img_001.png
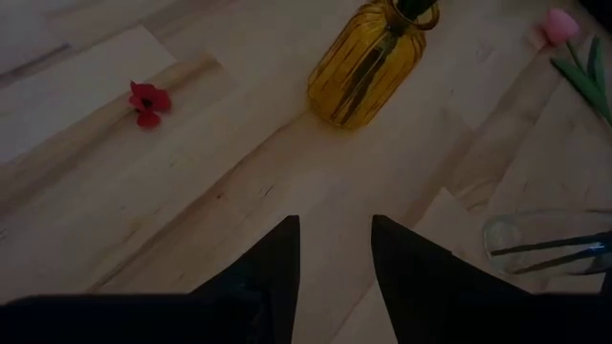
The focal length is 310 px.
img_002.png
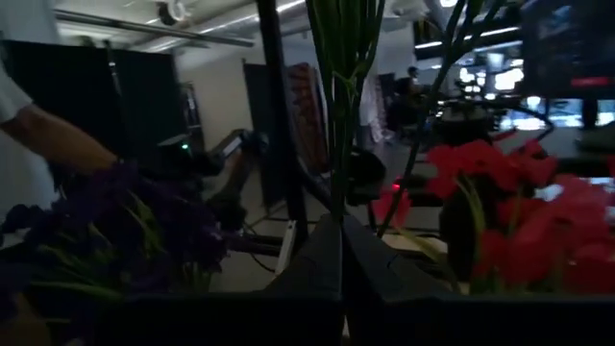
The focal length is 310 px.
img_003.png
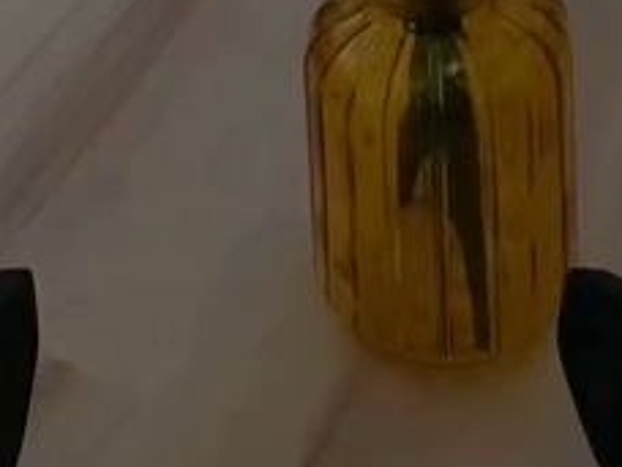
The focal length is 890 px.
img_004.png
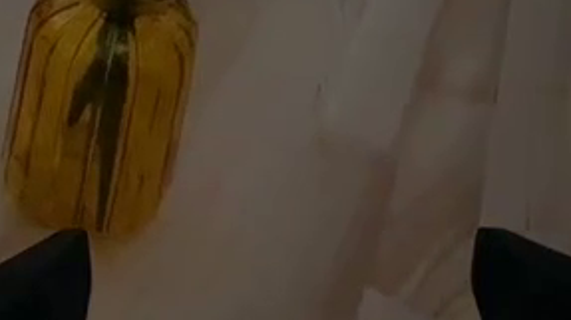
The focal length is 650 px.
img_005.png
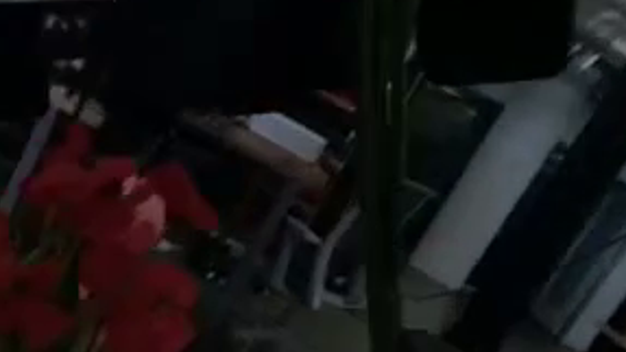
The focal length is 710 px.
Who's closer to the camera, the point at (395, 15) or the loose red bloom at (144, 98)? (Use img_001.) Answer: point at (395, 15)
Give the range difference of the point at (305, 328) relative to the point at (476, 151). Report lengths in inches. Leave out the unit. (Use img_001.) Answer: -3.8
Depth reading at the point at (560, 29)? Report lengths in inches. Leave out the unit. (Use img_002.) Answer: 36.5
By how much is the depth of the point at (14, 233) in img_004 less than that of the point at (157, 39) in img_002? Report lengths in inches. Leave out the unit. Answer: 161.1
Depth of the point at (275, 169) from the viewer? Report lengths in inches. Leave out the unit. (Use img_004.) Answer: 11.9
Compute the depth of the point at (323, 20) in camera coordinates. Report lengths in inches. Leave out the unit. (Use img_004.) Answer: 15.1
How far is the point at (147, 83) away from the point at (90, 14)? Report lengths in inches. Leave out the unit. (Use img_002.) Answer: 79.3
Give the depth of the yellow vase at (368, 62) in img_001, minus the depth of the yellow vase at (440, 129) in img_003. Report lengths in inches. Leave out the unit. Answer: 1.1
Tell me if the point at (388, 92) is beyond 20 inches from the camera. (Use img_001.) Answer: No
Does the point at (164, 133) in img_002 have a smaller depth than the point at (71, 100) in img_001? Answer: No
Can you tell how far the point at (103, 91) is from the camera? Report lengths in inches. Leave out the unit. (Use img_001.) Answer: 8.8
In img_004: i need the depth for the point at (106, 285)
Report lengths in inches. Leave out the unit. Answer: 9.4
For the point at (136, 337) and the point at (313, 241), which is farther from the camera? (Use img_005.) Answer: point at (313, 241)
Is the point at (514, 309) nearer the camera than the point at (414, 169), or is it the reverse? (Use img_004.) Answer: point at (514, 309)
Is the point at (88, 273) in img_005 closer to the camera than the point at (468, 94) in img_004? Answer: Yes
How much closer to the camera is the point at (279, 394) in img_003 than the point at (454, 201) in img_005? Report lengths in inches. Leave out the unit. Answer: 195.1
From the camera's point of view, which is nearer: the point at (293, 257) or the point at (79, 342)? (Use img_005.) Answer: point at (79, 342)
